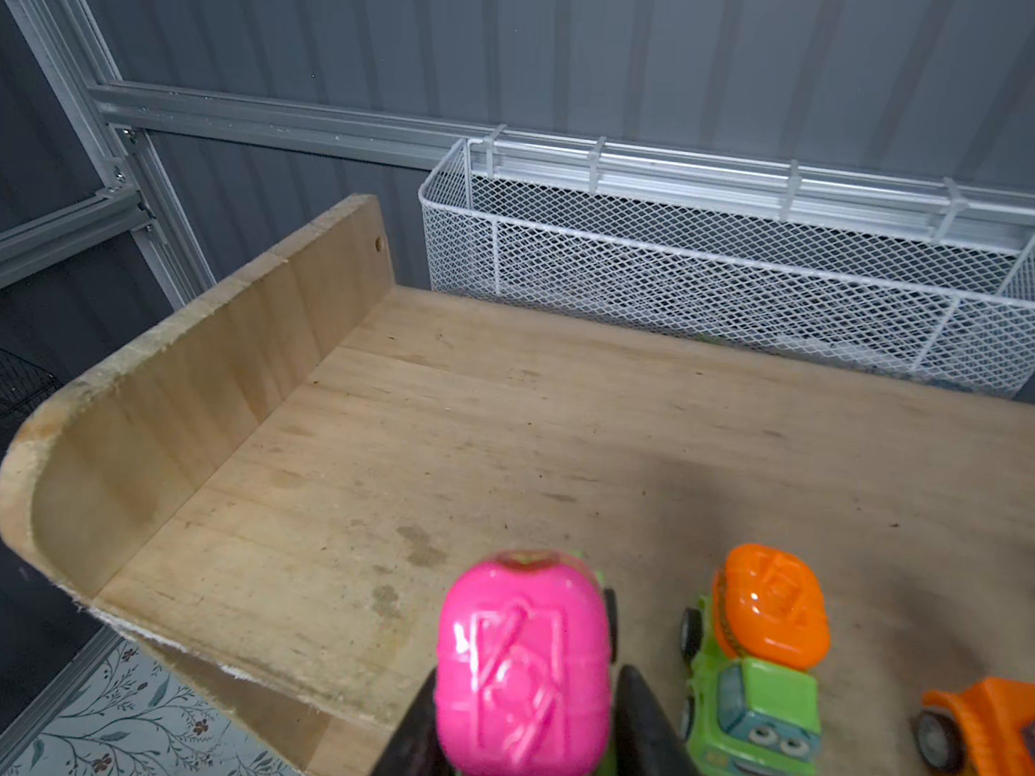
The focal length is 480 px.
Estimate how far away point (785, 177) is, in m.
0.333
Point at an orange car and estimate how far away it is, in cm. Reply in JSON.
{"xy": [1034, 764], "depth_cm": 10.7}
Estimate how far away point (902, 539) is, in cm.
17.3
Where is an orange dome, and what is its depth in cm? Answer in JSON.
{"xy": [768, 595], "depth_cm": 12.1}
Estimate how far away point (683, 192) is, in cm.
35.8
